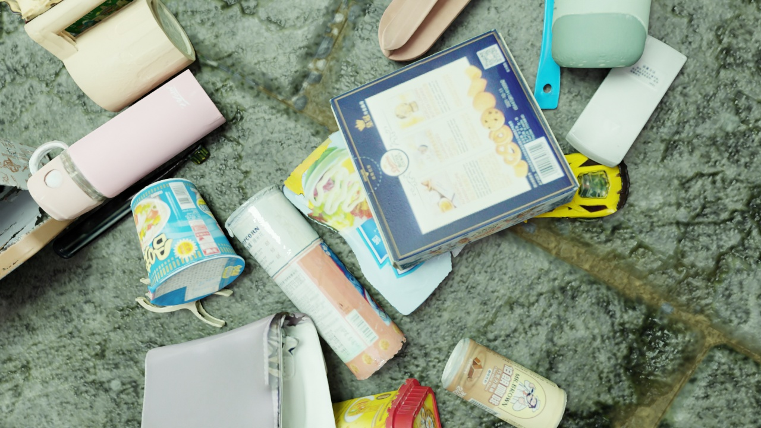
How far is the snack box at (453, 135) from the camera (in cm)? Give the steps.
Edge pixels: (361, 184), (541, 109)
Real span across the line of sight ≈ 18.8 cm
Apparent span = √((541 − 361)² + (184 − 109)²) = 195 px
Focal length ≈ 550 px
Distance = focal length × real span ÷ apparent span = 550 × 18.8 ÷ 195 = 53.0 cm
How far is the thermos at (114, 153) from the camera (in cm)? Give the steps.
Edge pixels: (31, 196), (210, 98)
Real span across the line of sight ≈ 21.3 cm
Apparent span = √((210 − 31)² + (196 − 98)²) = 204 px
Distance = focal length × real span ÷ apparent span = 550 × 21.3 ÷ 204 = 57.4 cm
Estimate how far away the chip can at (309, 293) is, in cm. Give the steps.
Edge pixels: (245, 201), (386, 363)
Real span across the line of sight ≈ 22.5 cm
Apparent span = √((386 − 245)² + (363 − 201)²) = 215 px
Distance = focal length × real span ÷ apparent span = 550 × 22.5 ÷ 215 = 57.6 cm
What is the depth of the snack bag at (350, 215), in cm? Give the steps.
Edge pixels: (307, 156), (433, 291)
Real span across the line of sight ≈ 19.4 cm
Apparent span = √((433 − 307)² + (291 − 156)²) = 185 px
Distance = focal length × real span ÷ apparent span = 550 × 19.4 ÷ 185 = 57.7 cm
